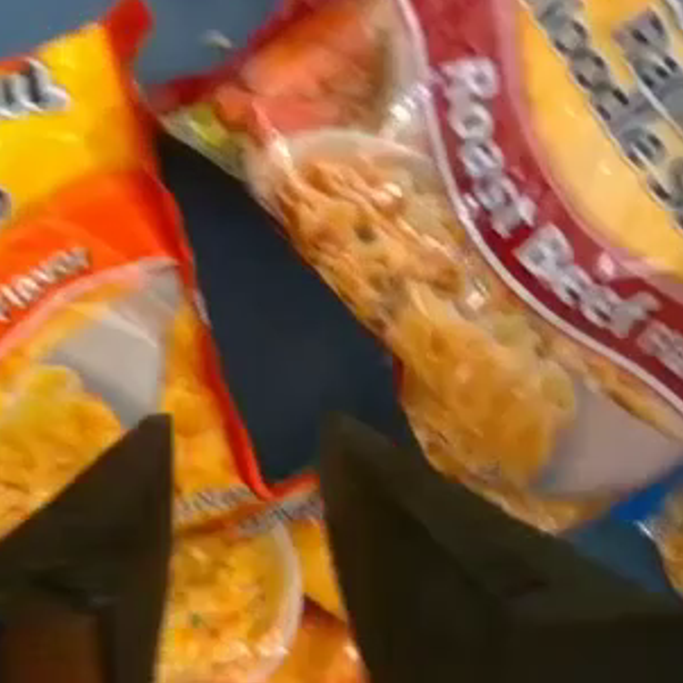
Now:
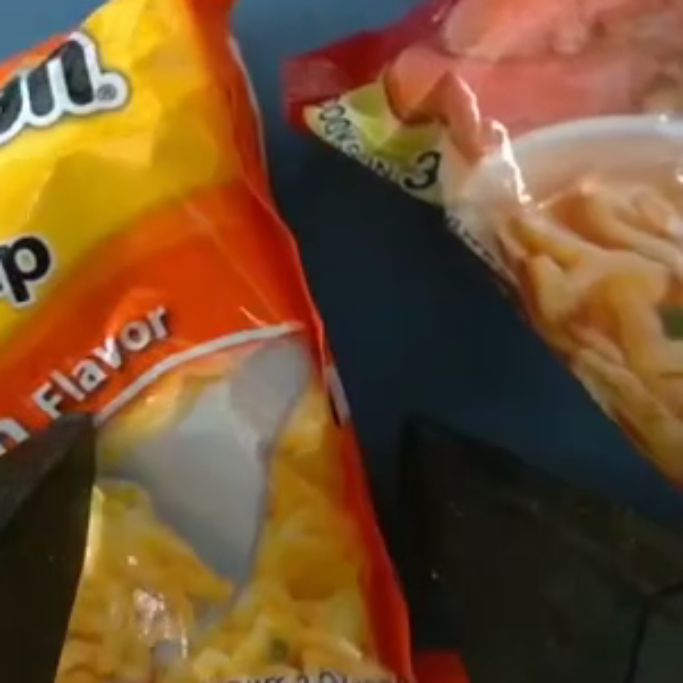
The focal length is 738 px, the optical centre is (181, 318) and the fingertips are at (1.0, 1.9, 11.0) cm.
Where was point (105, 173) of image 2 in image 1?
[51, 150]
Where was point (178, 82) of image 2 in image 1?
[103, 98]
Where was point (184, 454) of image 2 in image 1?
[102, 344]
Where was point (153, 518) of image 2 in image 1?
[80, 392]
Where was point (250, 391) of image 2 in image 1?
[147, 302]
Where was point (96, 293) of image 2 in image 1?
[37, 230]
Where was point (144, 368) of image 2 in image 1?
[68, 284]
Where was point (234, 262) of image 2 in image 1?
[134, 213]
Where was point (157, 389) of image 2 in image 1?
[78, 299]
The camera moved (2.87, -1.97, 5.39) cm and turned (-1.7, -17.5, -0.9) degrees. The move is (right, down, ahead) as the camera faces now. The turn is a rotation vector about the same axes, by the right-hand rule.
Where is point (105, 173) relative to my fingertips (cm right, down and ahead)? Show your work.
Same point in image 1: (51, 150)
Lens distortion: small
Without the rotation = (51, 150) rotated by (1.7, 17.5, 0.9) degrees = (281, 128)
Disparity in x = 281 - 105 = 176 px
Pixels from centre = 281 - 181 = 100 px
Depth = (focal length × move right - pixels from centre × move ahead) / disparity = (738 × 2.87 - 100 × 5.39) / 176 = (2118.06 - 539) / 176 = 1579.06 / 176 = 9.0 cm
Right of the camera = (x - centre x) × depth / focal length = (105 - 181) × 9.0 / 738 = -0.9 cm
Down from the camera = (y - centre y) × depth / focal length = (173 - 318) × 9.0 / 738 = -1.8 cm
From the fingertips = (right, down, depth) - fingertips = (-0.9, -1.8, 9.0) - (1.0, 1.9, 11.0) = (-1.9, -3.7, -2.0) cm
Between the fingers? no
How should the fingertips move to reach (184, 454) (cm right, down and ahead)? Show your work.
Same point in image 1: (102, 344)
Lens distortion: small
Without the rotation = (102, 344) rotated by (1.7, 17.5, 0.9) degrees = (329, 323)
Disparity in x = 329 - 184 = 145 px
Pixels from centre = 329 - 181 = 148 px
Depth = (focal length × move right - pixels from centre × move ahead) / disparity = (738 × 2.87 - 148 × 5.39) / 145 = (2118.06 - 797.72) / 145 = 1320.34 / 145 = 9.1 cm
Right of the camera = (x - centre x) × depth / focal length = (184 - 181) × 9.1 / 738 = 0.0 cm
Down from the camera = (y - centre y) × depth / focal length = (454 - 318) × 9.1 / 738 = 1.7 cm
From the fingertips = (right, down, depth) - fingertips = (0.0, 1.7, 9.1) - (1.0, 1.9, 11.0) = (-1.0, -0.2, -1.9) cm
Between the fingers? yes
